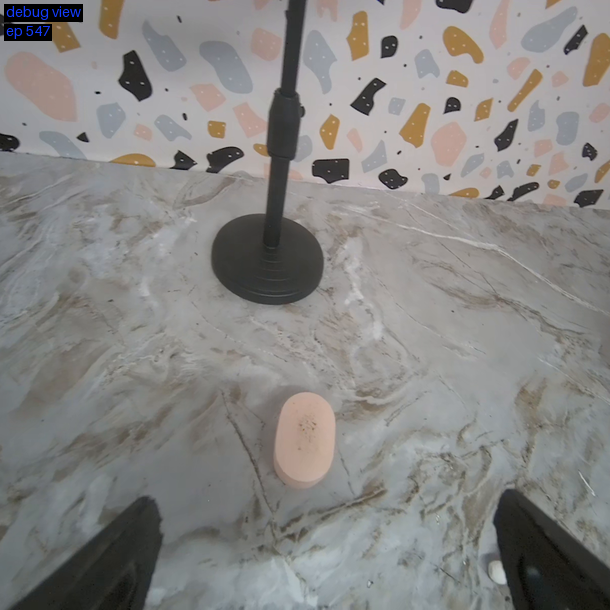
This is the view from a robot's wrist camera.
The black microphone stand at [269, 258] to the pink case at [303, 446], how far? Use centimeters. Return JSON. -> {"answer_cm": 18.0}
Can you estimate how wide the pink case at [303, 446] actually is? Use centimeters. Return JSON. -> {"answer_cm": 4.1}
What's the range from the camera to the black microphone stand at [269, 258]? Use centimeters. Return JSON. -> {"answer_cm": 33.7}
